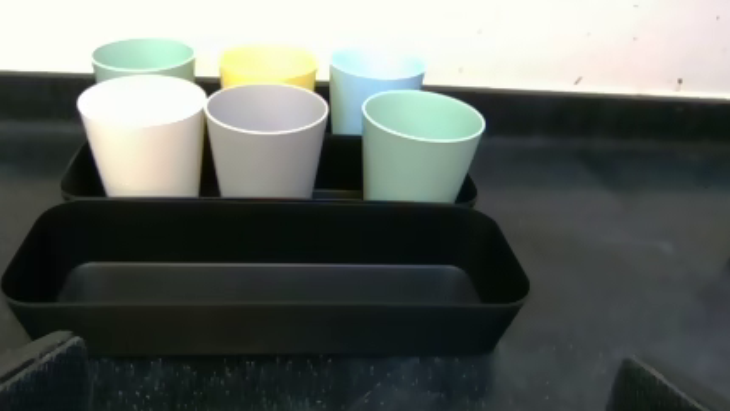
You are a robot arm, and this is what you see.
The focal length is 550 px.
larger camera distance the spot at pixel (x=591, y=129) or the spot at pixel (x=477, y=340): The spot at pixel (x=591, y=129)
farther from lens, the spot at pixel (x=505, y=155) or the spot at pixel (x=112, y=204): The spot at pixel (x=505, y=155)
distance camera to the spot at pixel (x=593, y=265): 38.1 centimetres
